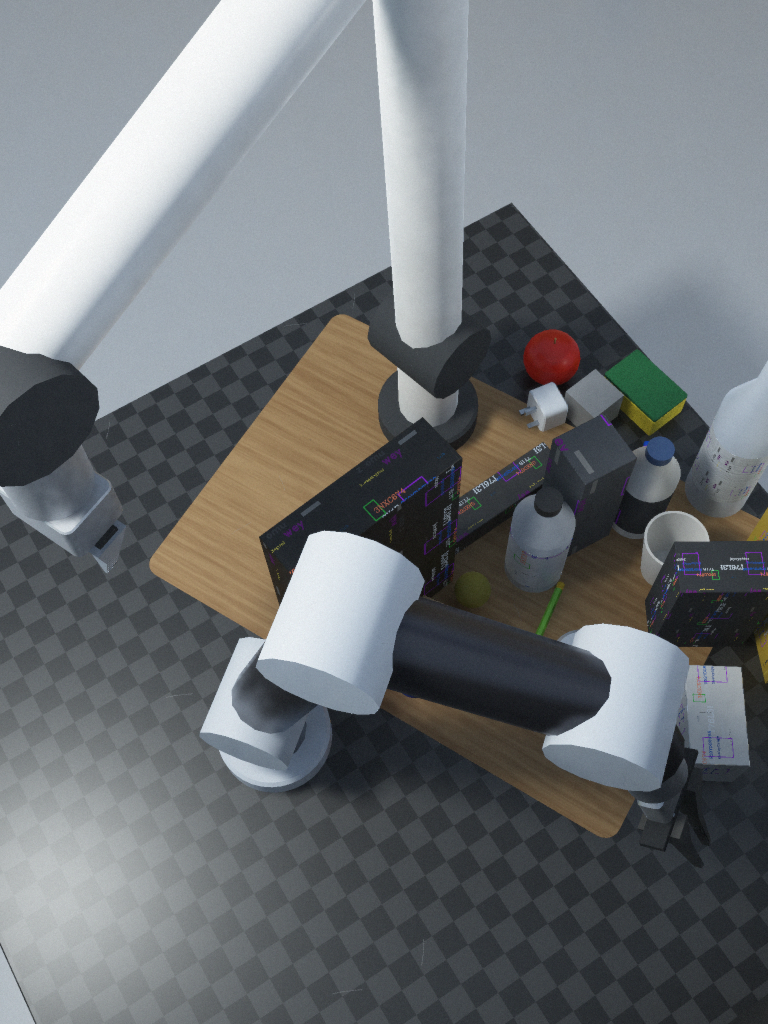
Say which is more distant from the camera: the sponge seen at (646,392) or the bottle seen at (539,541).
The sponge
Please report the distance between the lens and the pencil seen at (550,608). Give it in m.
1.33 metres
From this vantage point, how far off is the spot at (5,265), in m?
2.37 metres
